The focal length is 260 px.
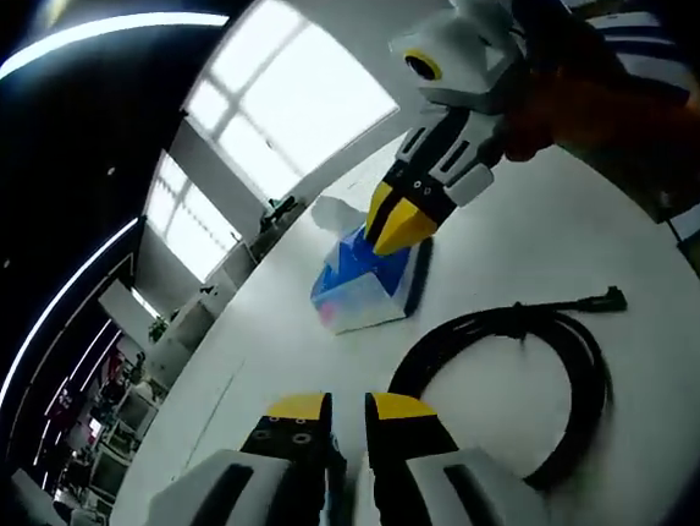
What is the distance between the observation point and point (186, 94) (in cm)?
221.6

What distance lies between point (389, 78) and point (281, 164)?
140.9 cm

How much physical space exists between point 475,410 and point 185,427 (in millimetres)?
553

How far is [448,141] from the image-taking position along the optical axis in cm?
16.9

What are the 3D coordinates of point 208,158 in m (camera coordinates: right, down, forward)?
(-1.733, -1.282, 2.638)

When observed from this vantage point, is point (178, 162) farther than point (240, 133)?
Yes

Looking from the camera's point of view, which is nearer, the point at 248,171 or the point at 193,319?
the point at 193,319

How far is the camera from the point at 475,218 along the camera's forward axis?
262 millimetres

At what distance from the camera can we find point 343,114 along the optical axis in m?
2.049

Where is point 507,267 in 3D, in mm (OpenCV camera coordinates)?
(126, 3, 181)

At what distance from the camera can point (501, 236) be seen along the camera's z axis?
0.211 metres

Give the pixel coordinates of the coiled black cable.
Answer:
(524, 378)

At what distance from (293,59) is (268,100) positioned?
511mm

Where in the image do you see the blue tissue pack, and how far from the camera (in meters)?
[362, 283], 0.232 meters

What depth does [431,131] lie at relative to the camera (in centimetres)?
16.9

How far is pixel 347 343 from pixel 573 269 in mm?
217

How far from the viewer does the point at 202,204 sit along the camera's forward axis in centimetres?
313.5

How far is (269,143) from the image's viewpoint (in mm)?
2426

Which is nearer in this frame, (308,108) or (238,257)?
(308,108)
